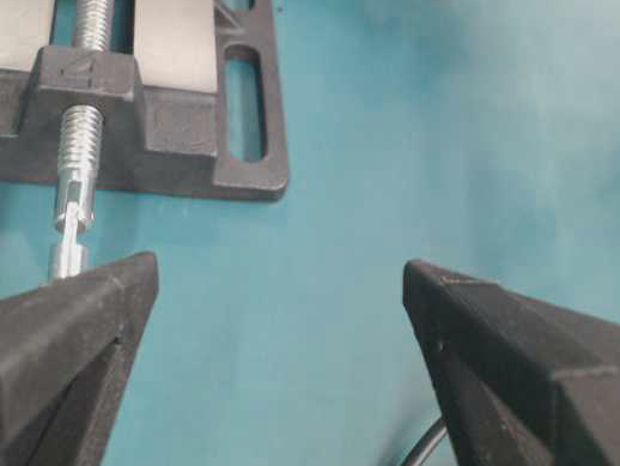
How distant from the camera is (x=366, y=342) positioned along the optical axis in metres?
0.281

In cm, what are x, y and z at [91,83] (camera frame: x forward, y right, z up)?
(24.3, -7.1, 4.9)

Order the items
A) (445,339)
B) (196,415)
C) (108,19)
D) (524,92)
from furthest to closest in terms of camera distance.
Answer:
(524,92)
(108,19)
(196,415)
(445,339)

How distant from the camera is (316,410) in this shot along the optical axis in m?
0.260

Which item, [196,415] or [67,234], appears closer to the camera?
[67,234]

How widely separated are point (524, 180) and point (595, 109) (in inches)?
3.03

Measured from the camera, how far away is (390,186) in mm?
326

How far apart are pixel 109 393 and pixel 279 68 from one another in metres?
0.235

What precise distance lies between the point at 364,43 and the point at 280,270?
0.143 metres

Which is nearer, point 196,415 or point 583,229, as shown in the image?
point 196,415

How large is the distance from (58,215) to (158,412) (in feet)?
0.234

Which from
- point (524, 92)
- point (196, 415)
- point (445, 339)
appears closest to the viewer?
point (445, 339)

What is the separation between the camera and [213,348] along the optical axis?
26.1 cm

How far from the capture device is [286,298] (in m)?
0.280

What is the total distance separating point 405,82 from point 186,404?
7.67 inches

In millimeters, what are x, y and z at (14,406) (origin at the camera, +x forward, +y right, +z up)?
(95, -38, -22)

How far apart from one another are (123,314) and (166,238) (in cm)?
14.0

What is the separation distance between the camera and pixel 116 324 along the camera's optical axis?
137mm

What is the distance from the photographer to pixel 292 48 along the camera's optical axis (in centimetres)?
35.6

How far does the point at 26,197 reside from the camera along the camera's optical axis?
0.270m

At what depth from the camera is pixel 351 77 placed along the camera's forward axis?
14.05 inches

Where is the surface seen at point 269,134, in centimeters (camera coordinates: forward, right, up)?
(31.2, -1.6, 4.0)
